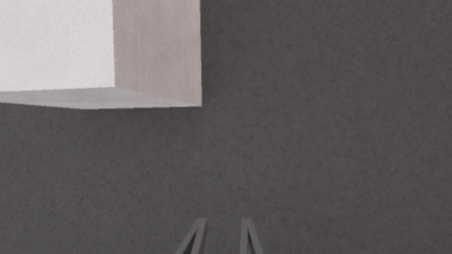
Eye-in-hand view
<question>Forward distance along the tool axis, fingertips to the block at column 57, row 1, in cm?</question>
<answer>Approx. 0.6 centimeters</answer>
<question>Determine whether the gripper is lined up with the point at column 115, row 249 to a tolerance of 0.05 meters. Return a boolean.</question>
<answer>False</answer>
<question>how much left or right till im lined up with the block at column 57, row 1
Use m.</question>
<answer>0.037 meters left</answer>
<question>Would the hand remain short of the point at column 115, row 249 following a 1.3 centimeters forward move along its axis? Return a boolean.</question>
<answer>True</answer>
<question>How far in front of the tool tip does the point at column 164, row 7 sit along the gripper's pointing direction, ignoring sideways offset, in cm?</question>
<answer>Approx. 3.0 centimeters</answer>
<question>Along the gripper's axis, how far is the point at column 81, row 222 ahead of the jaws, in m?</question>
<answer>Approx. 0.036 meters</answer>
